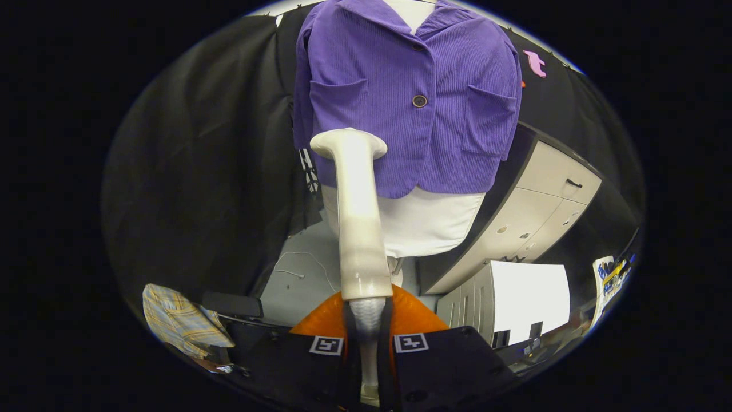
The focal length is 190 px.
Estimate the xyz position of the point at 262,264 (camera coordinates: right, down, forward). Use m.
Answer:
(-0.721, 0.383, 1.049)

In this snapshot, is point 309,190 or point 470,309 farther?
point 309,190

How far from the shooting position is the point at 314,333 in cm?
7.5

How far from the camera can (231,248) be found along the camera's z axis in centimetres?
76.6

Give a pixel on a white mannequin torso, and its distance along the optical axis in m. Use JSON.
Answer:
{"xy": [424, 224], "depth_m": 0.404}

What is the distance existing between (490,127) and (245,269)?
1.28 metres

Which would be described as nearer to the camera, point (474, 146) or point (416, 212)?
point (474, 146)

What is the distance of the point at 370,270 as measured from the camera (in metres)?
0.12

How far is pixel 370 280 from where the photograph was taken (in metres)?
0.12

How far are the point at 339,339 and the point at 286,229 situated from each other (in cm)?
130.9

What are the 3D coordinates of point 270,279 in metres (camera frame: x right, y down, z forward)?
(-0.707, 0.532, 1.108)

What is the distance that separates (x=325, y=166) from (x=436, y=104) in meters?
0.24

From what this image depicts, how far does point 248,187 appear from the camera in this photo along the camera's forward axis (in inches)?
32.11

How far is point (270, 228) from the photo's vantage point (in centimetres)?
106.4

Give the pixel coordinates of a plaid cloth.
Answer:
(179,320)

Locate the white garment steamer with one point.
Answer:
(357,224)

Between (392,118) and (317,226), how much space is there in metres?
1.34

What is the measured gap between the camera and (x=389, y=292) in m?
0.11

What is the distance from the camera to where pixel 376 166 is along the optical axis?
32.0 cm

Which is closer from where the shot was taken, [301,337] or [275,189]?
[301,337]

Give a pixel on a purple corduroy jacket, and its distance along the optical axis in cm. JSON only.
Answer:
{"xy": [400, 97], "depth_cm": 23.9}
